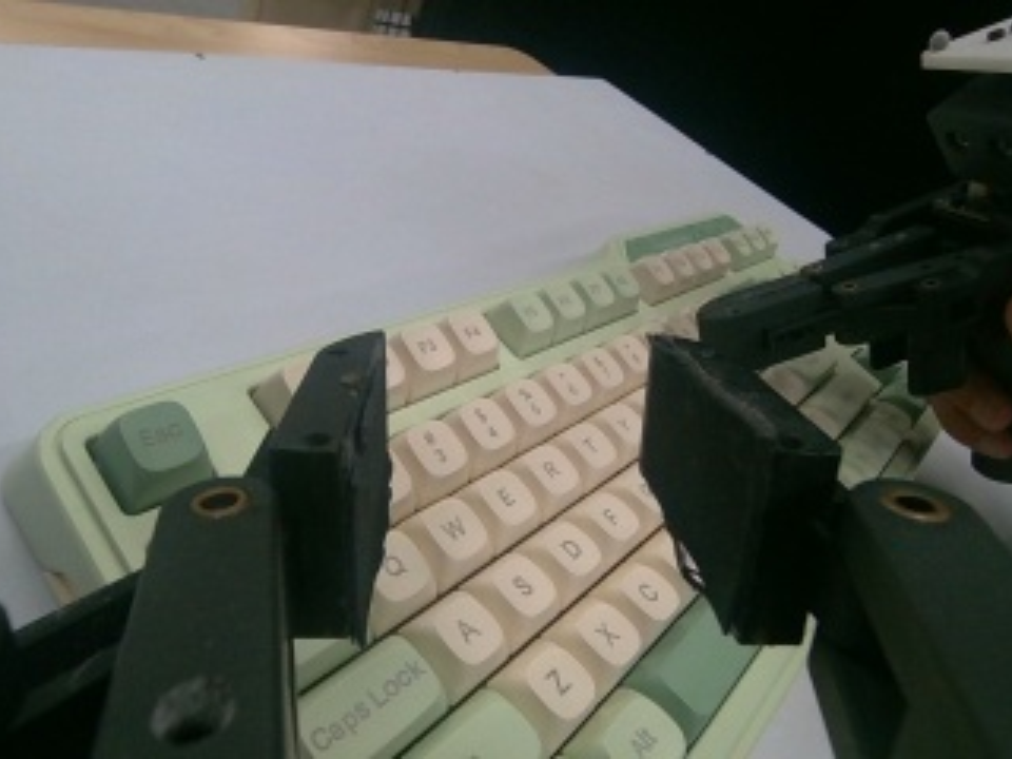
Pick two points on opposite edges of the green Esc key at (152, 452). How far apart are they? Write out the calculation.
Actual size ≈ 1.8 cm
Opposite edges: (106, 477), (193, 431)
Size in the image = √((193 - 106)² + (477 - 431)²) = 98 px
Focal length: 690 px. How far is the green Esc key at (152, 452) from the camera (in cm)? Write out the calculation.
Distance = focal length · actual size / size in the image = 690 · 1.8 / 98 = 12.7 cm
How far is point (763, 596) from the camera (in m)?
0.079
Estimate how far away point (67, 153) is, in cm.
25.7
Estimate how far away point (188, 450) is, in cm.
13.6
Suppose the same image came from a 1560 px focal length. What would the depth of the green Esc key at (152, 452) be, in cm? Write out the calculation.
Distance = focal length · actual size / size in the image = 1560 · 1.8 / 98 = 28.7 cm
